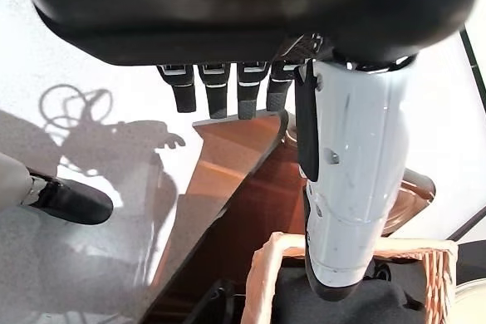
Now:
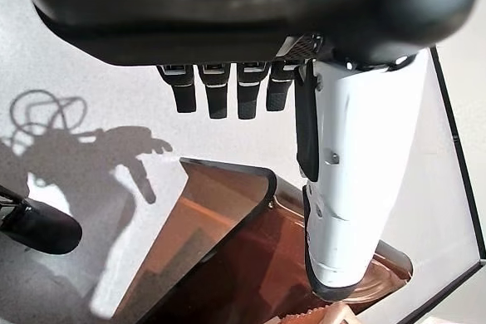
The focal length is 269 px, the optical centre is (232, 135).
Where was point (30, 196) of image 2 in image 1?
[59, 175]
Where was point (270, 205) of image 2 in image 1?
[282, 140]
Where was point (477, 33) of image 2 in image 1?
out of view
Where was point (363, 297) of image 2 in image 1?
[386, 221]
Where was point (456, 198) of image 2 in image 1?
[478, 129]
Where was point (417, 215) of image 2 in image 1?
[437, 150]
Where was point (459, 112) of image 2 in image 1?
[476, 38]
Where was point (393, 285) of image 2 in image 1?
[416, 208]
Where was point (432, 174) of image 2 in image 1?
[451, 107]
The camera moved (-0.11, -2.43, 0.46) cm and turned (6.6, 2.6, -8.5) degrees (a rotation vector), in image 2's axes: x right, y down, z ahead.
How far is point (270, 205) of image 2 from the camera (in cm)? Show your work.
In image 1: (282, 140)
Lens distortion: small
Without the rotation = (282, 140) rotated by (-6.6, -2.6, 8.5) degrees = (266, 177)
Parallax in y = 177 − 205 = -28 px
Pixels from centre = 177 − 135 = 42 px
Depth = (focal length × move down − pixels from centre × move ahead) / parallax = (269 × (-2.43) − 42 × 0.46) / (-28) = (-653.67 − 19.32) / (-28) = -672.99 / (-28) = 24.0 cm
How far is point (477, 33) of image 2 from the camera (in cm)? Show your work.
In image 1: out of view, so can't triangulate
Estimated depth ≈ 145.2 cm
